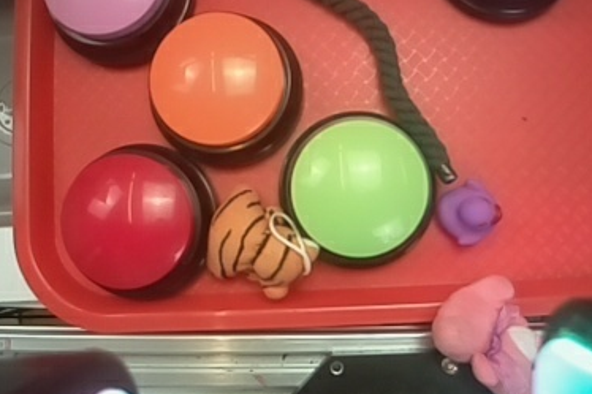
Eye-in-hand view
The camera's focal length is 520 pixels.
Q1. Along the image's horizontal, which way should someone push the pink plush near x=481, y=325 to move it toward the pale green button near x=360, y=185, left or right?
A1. left

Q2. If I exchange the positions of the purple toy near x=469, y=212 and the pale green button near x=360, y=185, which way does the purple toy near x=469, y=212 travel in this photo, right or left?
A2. left

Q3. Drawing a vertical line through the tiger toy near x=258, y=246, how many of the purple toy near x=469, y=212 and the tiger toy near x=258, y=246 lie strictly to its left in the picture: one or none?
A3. none

